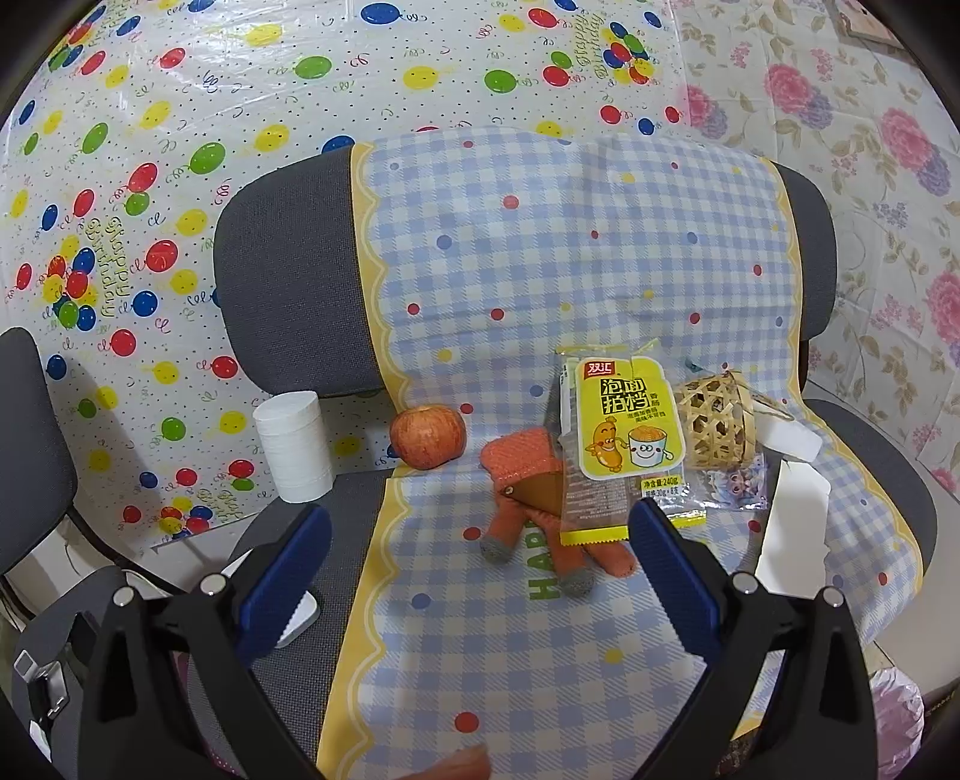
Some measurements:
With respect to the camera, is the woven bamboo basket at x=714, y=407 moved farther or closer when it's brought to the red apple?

Farther.

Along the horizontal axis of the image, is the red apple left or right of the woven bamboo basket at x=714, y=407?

Left.

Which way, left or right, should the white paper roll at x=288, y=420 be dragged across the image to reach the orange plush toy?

Right.

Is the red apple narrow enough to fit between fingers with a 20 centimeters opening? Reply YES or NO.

YES.

